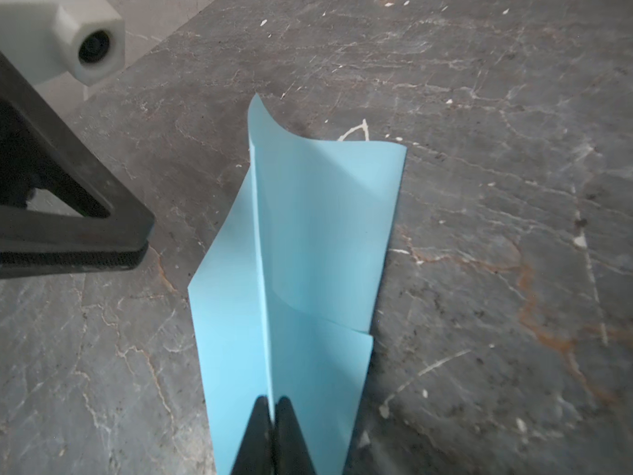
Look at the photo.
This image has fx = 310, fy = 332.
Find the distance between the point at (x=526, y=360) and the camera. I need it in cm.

~11 cm

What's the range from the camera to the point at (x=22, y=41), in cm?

~12 cm

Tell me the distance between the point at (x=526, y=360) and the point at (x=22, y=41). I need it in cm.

~23 cm

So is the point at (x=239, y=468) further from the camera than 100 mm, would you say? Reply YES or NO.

NO

